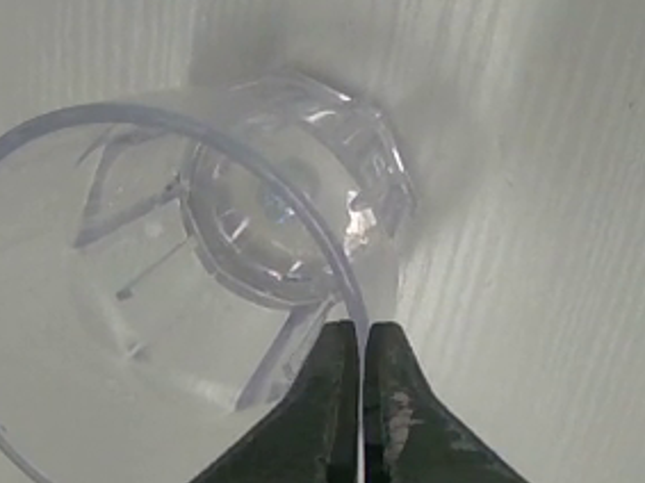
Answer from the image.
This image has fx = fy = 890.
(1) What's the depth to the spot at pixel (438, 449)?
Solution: Its depth is about 92mm.
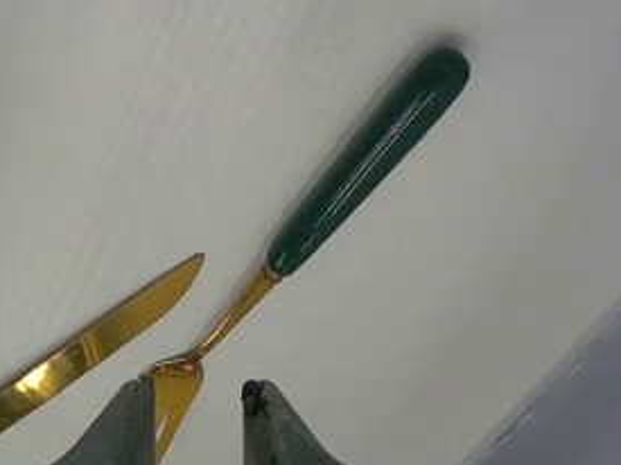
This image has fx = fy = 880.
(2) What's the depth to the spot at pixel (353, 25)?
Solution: Its depth is about 225mm.
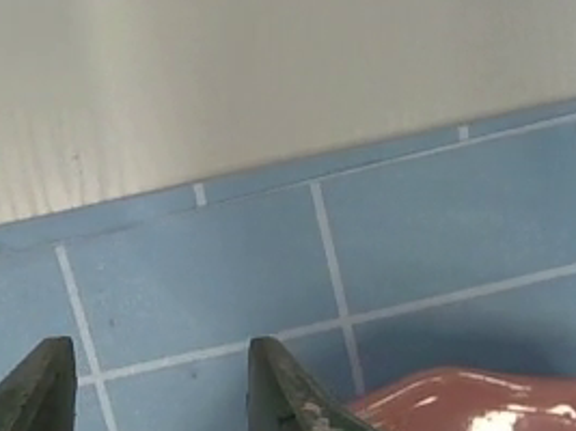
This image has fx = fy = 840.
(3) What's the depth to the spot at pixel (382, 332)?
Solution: Its depth is about 274mm.
